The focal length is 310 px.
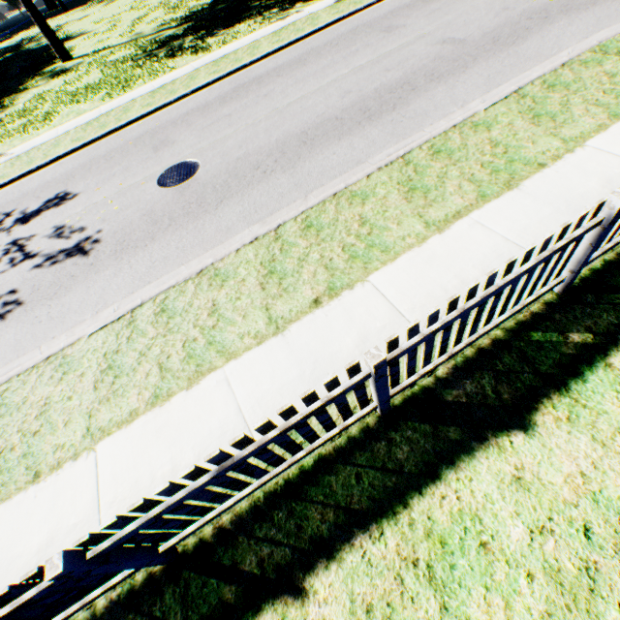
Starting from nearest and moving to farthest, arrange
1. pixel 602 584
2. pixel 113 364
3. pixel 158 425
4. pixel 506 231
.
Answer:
pixel 602 584
pixel 158 425
pixel 506 231
pixel 113 364

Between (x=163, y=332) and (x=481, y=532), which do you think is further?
(x=163, y=332)

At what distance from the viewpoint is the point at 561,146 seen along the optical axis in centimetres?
479

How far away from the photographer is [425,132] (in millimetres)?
6113

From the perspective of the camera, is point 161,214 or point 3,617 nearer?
point 3,617

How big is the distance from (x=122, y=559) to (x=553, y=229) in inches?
224

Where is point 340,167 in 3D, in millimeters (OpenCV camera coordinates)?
(603, -2823, 6125)

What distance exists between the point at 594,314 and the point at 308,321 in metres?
3.18

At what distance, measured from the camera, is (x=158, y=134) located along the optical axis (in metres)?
9.45

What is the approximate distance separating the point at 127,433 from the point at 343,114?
7675 millimetres

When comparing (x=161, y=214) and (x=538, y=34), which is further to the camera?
(x=538, y=34)

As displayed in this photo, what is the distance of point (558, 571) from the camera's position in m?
2.34

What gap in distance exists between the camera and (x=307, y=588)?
2.63 metres

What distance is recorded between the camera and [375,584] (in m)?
2.54

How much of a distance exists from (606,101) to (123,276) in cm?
890

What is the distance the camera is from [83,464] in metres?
3.68

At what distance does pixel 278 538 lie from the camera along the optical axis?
288cm

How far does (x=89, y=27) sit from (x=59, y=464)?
4251cm

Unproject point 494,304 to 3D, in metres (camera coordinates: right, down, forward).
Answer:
(1.75, -0.05, 2.95)

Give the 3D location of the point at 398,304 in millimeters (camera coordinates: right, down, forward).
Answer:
(1112, -67, 3891)

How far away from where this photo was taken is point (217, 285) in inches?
192

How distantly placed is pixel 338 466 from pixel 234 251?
3.68m

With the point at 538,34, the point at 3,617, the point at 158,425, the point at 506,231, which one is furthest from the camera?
the point at 538,34
